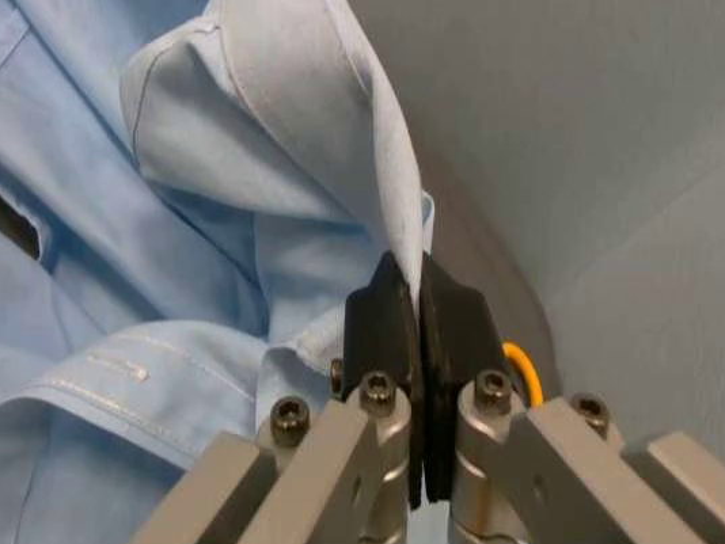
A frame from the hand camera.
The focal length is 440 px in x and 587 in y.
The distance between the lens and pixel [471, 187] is 51.3 cm.
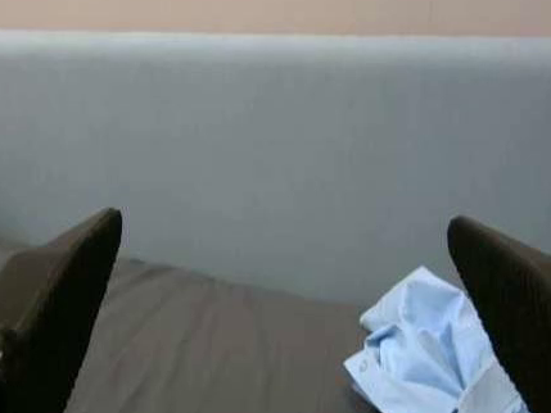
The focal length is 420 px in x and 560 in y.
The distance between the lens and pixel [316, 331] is 59.9 cm.
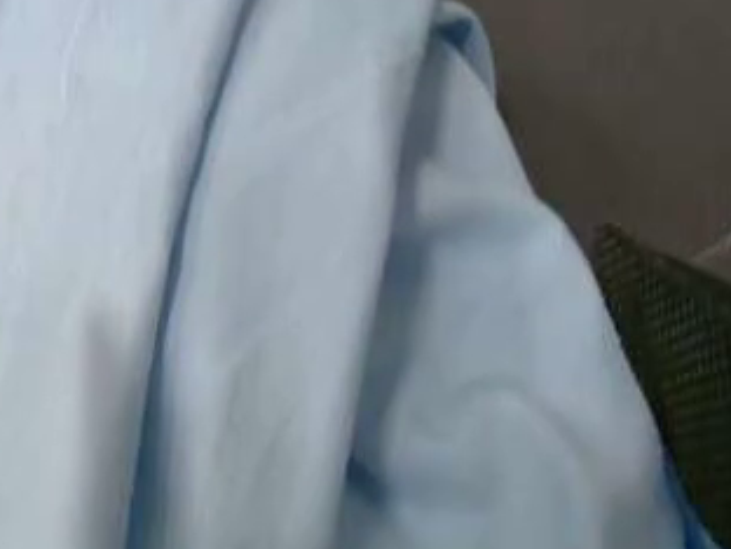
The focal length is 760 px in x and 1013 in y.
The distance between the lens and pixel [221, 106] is 17.1 cm.
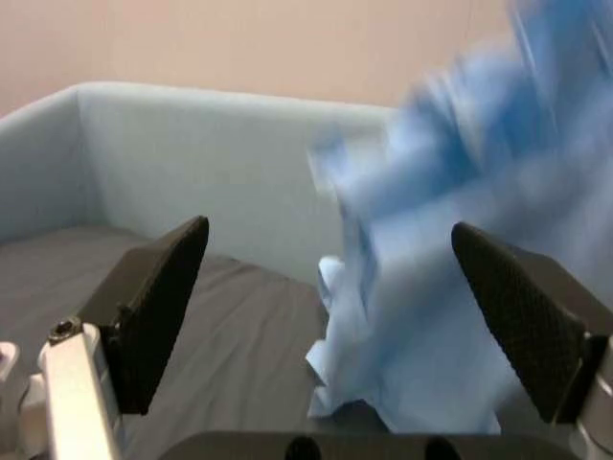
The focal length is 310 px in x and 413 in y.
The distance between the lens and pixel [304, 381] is 47.2 cm.
